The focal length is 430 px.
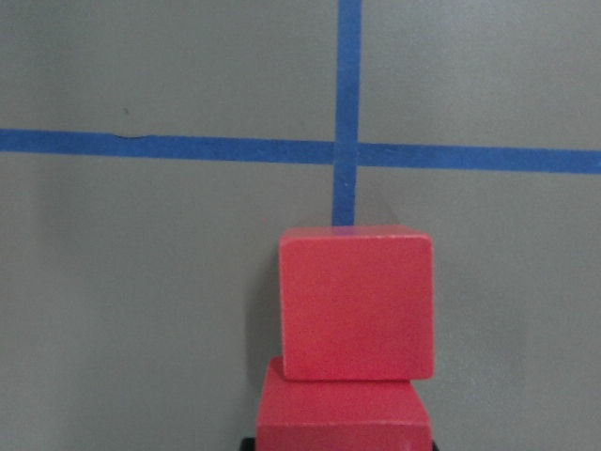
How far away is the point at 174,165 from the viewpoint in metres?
0.193

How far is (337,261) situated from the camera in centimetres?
14.5

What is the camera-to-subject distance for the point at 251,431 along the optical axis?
0.202 meters

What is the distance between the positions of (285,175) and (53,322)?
5.06 inches

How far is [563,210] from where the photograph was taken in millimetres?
188

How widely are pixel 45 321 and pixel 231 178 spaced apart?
0.111 m

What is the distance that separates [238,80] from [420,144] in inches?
3.29

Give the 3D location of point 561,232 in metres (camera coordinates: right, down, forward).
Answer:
(0.114, 0.004, 0.189)

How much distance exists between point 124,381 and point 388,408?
0.130 meters

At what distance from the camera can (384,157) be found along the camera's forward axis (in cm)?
18.9

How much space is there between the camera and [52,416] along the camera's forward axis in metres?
0.205

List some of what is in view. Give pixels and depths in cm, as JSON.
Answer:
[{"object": "crossing", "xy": [347, 150], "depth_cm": 18.9}, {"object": "red block", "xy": [344, 418], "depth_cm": 13.0}]

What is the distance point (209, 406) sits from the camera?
7.94 inches

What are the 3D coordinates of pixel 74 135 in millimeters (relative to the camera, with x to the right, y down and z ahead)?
(-101, -39, 193)

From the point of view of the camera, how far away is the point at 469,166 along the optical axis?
7.41 inches
